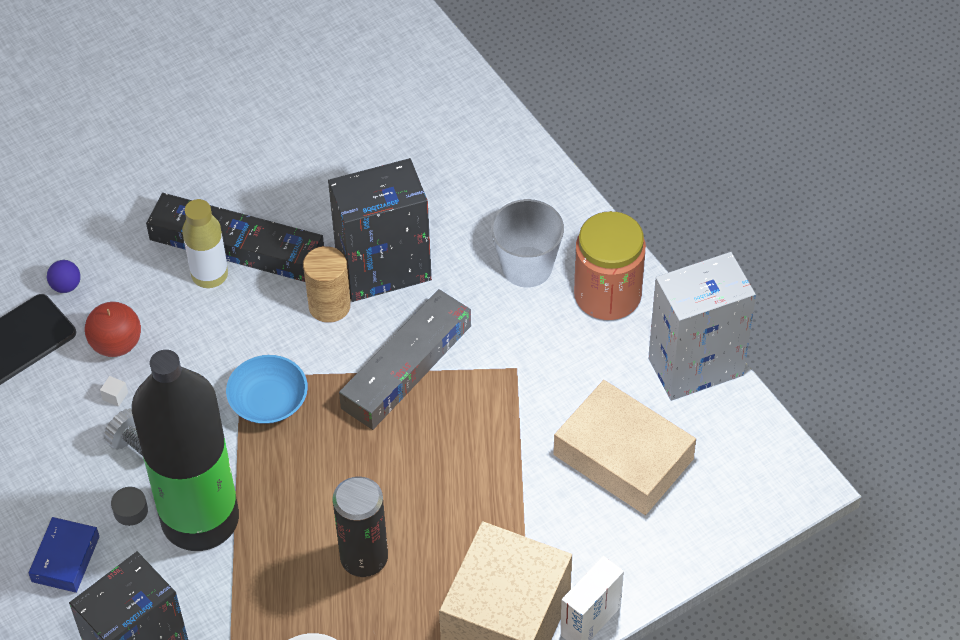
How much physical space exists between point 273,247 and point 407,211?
0.201 m

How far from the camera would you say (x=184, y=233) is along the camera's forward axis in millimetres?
2626

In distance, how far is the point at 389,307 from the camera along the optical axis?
8.774 feet

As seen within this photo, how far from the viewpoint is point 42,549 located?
8.094 feet

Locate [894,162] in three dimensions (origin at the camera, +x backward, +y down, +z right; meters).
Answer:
(-3.923, -0.274, 0.722)

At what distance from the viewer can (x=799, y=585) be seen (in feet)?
11.331

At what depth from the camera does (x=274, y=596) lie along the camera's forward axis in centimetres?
245.4

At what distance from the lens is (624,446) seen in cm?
250.7

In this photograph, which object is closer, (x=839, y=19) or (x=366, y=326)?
(x=366, y=326)

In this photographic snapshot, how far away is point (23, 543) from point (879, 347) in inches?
66.39

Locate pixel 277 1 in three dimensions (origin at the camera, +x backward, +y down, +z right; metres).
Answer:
(-2.956, -0.418, -0.266)

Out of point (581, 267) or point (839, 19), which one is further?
point (839, 19)

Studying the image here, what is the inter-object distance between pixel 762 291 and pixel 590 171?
0.381 m

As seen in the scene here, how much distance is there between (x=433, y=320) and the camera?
2.615 m

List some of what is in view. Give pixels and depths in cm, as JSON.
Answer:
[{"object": "bottle", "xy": [185, 454], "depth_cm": 232.2}, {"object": "box", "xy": [405, 359], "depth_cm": 258.5}]

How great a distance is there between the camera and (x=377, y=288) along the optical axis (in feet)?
8.769

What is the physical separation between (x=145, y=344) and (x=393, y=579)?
0.433 meters

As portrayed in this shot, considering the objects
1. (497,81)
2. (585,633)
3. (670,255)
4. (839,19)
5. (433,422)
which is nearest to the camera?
(585,633)
